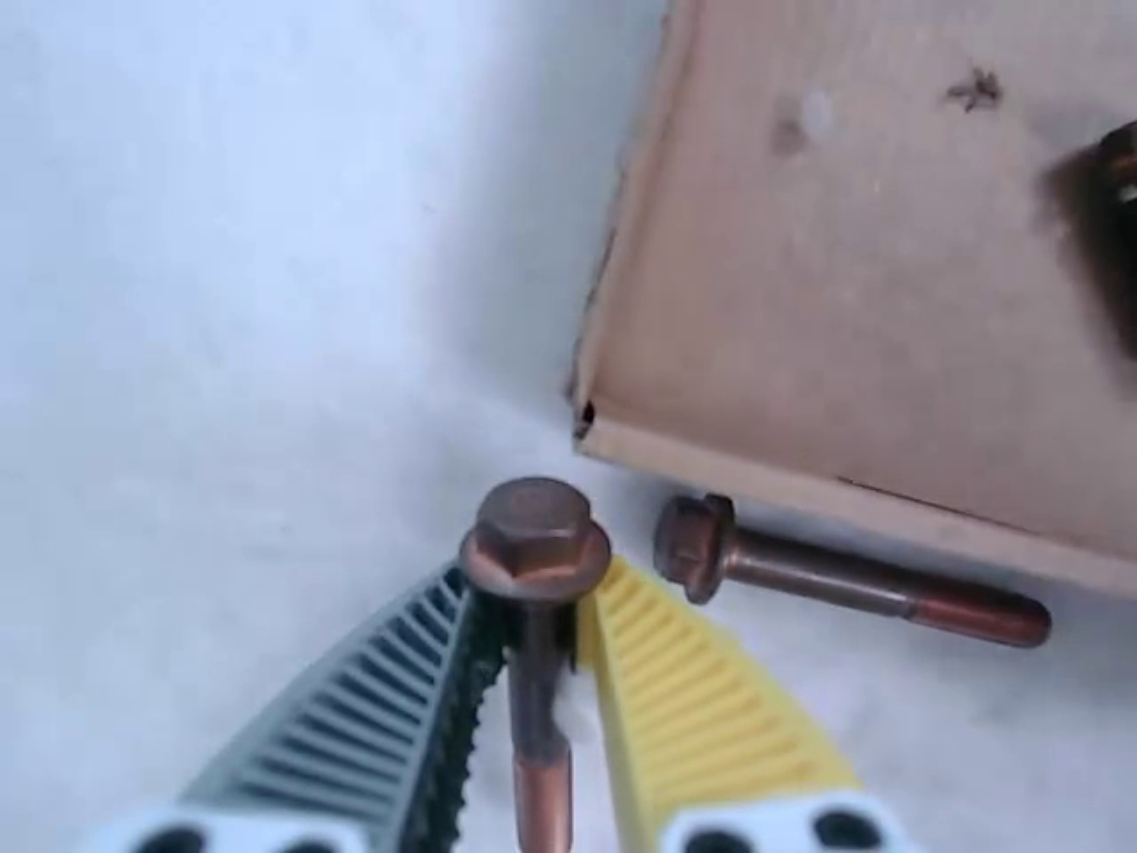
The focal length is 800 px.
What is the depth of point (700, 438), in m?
0.149
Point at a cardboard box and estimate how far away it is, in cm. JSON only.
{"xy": [850, 327], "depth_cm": 15.0}
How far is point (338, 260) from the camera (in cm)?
14.4
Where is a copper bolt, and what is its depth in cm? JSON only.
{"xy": [704, 550], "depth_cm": 14.2}
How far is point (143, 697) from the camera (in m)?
0.147
